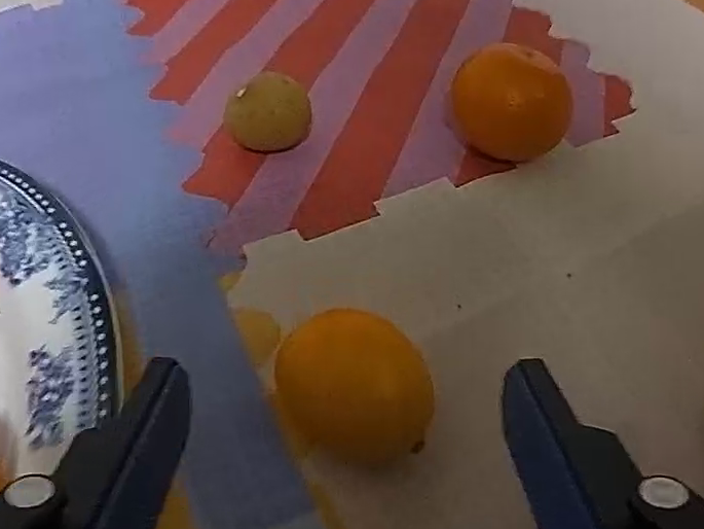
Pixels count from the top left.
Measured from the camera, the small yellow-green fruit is 20.6 cm away.
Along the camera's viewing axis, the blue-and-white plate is 17.9 cm out.
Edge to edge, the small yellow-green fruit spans 2.9 cm.
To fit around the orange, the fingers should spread 3.8 cm.
